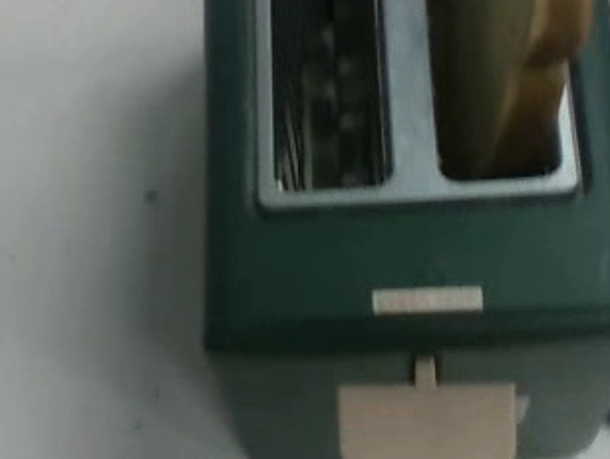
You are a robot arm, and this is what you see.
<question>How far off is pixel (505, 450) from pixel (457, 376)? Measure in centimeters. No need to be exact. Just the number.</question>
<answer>3</answer>
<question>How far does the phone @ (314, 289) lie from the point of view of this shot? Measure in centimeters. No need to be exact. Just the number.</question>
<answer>No phone visible.</answer>
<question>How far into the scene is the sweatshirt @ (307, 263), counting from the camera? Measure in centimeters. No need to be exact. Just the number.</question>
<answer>Not in this picture.</answer>
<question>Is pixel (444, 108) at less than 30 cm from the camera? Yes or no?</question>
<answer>No.</answer>
